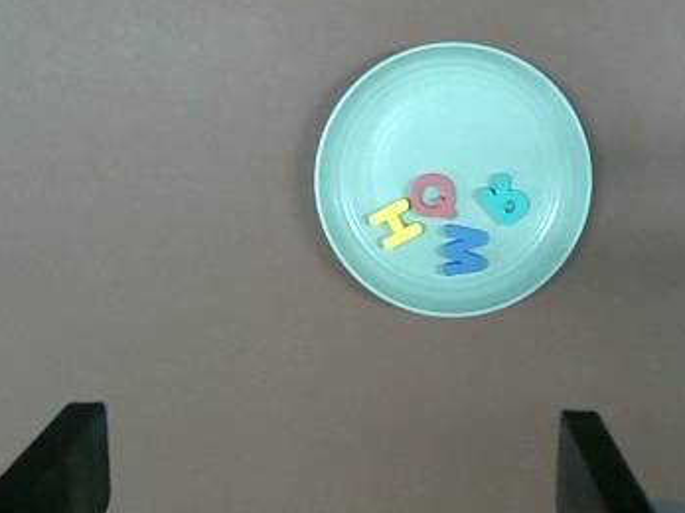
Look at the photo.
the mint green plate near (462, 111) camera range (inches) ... 22.4
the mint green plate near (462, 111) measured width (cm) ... 19.9
